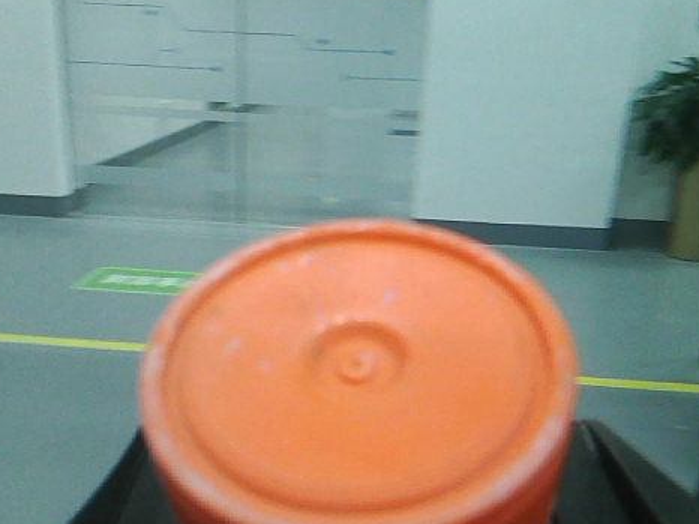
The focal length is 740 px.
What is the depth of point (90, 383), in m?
2.239
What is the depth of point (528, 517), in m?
0.073
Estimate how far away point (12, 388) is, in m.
2.189
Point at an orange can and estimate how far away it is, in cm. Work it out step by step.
Pixel: (357, 389)
Edges: (146, 438), (567, 438)
Apparent size = 567 - 146 = 421 px
Physical size: about 4.3 cm
Distance = focal length * physical size / apparent size = 740 * 4.3 / 421 = 7.6 cm
